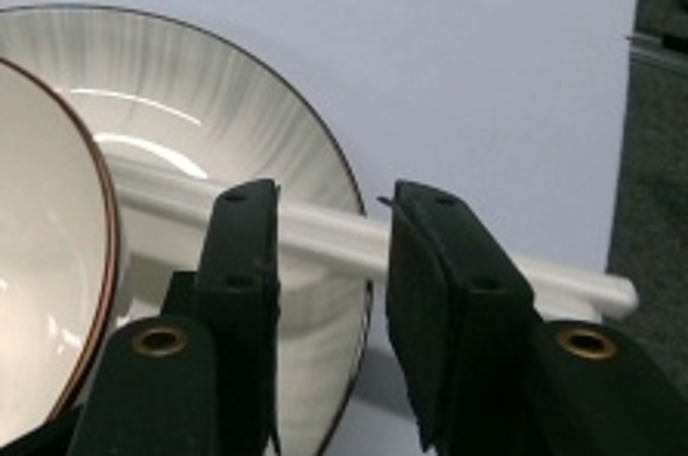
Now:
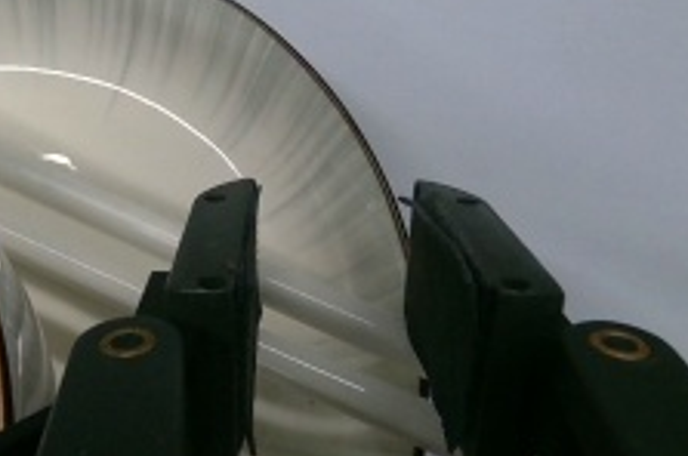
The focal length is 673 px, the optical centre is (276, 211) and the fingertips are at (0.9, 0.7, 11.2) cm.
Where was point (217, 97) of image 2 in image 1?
[205, 105]
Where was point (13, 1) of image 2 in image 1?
[54, 49]
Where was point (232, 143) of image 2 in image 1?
[220, 137]
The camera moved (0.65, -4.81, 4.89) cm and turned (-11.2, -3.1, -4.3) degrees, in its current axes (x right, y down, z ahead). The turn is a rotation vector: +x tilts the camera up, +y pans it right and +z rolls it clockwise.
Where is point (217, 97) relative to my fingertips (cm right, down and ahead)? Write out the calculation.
In image 1: (205, 105)
Lens distortion: small
With the camera's turn undone = (205, 105) rotated by (11.2, 3.1, 4.3) degrees = (253, -39)
Disparity in y = -39 - 97 = -136 px
Pixels from centre = -39 - 211 = -250 px
Depth = (focal length · move down - pixels from centre · move ahead) / disparity = (673 · (-4.81) - (-250) · 4.89) / (-136) = (-3237.13 - (-1222.5)) / (-136) = -2014.63 / (-136) = 14.8 cm
Right of the camera = (x - centre x) · depth / focal length = (217 - 276) · 14.8 / 673 = -1.3 cm
Down from the camera = (y - centre y) · depth / focal length = (97 - 211) · 14.8 / 673 = -2.5 cm
Offset = (right, down, depth) - fingertips = (-1.3, -2.5, 14.8) - (0.9, 0.7, 11.2) = (-2.2, -3.2, 3.6) cm
Between the fingers? no
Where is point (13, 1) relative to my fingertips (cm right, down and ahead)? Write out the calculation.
In image 1: (54, 49)
Lens distortion: small
With the camera's turn undone = (54, 49) rotated by (11.2, 3.1, 4.3) degrees = (98, -111)
Disparity in y = -111 - 1 = -112 px
Pixels from centre = -111 - 211 = -322 px
Depth = (focal length · move down - pixels from centre · move ahead) / disparity = (673 · (-4.81) - (-322) · 4.89) / (-112) = (-3237.13 - (-1574.58)) / (-112) = -1662.55 / (-112) = 14.8 cm
Right of the camera = (x - centre x) · depth / focal length = (13 - 276) · 14.8 / 673 = -5.8 cm
Down from the camera = (y - centre y) · depth / focal length = (1 - 211) · 14.8 / 673 = -4.6 cm
Offset = (right, down, depth) - fingertips = (-5.8, -4.6, 14.8) - (0.9, 0.7, 11.2) = (-6.7, -5.3, 3.6) cm
Between the fingers? no
